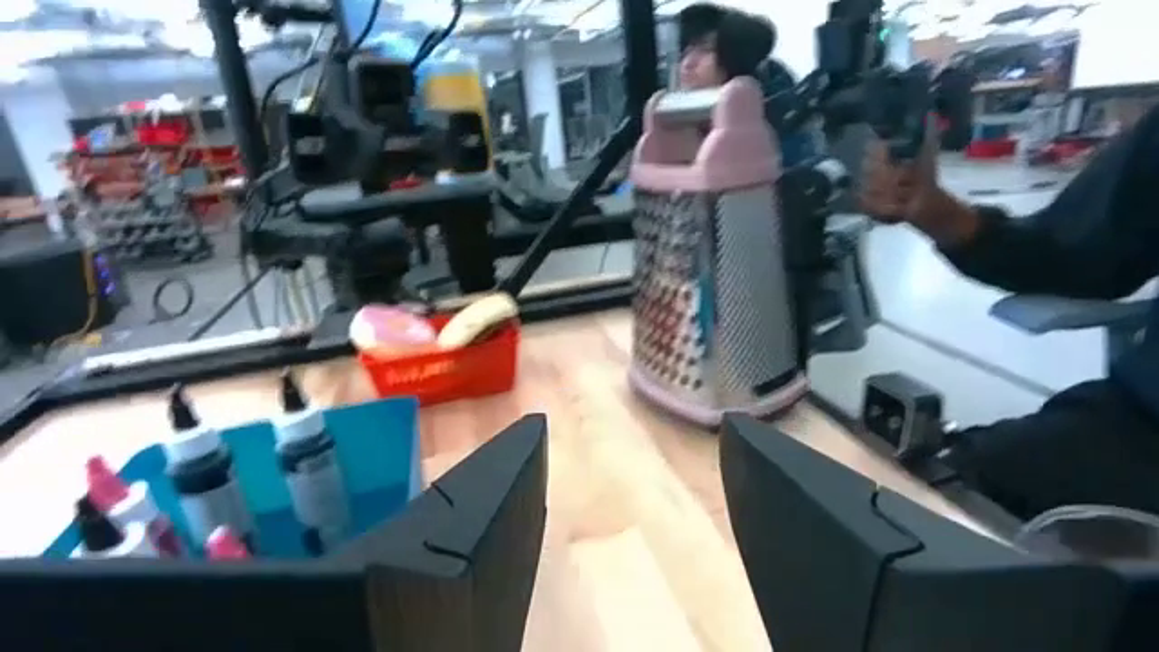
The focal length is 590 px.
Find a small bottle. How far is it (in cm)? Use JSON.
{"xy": [122, 498], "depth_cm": 26.8}
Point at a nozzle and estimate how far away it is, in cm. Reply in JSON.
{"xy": [292, 392], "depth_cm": 34.7}
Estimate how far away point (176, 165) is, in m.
4.38
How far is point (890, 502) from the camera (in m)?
0.07
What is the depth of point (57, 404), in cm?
63.8
